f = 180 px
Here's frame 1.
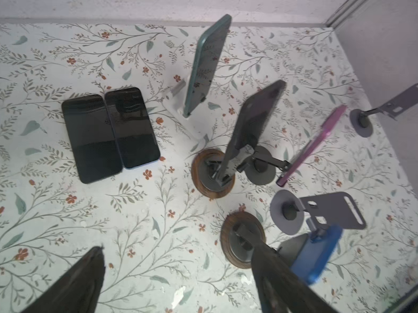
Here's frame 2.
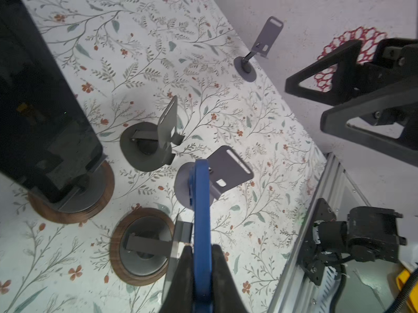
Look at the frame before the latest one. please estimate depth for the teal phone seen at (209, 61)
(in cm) 26.4 cm
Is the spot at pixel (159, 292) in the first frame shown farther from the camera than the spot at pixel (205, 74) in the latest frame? no
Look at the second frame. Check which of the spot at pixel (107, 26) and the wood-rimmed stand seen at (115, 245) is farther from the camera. the spot at pixel (107, 26)
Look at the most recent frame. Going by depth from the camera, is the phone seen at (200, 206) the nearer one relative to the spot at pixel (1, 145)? yes
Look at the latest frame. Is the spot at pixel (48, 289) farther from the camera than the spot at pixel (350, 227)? no
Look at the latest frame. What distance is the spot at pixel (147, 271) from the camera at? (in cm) 23.5 cm
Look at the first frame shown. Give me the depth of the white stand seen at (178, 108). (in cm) 36.0 cm
